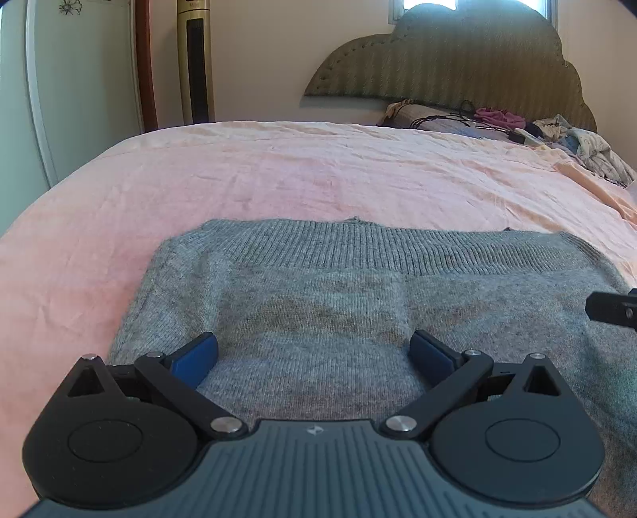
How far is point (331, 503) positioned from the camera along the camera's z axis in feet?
0.13

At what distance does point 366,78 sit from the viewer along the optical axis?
1.12m

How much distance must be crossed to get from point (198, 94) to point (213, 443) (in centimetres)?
121.6

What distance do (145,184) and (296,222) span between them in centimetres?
20.9

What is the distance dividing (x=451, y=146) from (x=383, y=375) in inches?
19.30

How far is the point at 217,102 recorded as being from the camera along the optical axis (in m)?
1.16

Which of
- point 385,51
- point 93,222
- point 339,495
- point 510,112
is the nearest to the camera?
point 339,495

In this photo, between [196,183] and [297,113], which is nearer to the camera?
[196,183]

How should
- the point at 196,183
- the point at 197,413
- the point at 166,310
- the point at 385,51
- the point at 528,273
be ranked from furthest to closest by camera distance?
1. the point at 385,51
2. the point at 196,183
3. the point at 528,273
4. the point at 166,310
5. the point at 197,413

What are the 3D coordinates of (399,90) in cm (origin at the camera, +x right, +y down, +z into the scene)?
(40.0, -80.9, 116.0)

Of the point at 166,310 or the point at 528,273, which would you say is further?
the point at 528,273

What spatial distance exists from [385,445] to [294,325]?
0.09 metres

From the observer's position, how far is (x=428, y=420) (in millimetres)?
61

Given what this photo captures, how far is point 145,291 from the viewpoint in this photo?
0.15 m

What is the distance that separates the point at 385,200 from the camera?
10.88 inches

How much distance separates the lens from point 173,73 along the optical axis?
41.37 inches

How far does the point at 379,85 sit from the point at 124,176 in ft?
3.97

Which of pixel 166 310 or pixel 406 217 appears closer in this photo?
pixel 166 310

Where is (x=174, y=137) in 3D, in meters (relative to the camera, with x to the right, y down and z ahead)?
(-0.250, -0.237, 0.471)

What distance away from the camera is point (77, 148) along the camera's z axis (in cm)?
67.9

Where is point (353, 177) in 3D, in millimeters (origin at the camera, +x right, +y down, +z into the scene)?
(46, -97, 316)

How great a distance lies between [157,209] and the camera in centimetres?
25.0

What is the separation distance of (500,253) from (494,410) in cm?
17.6
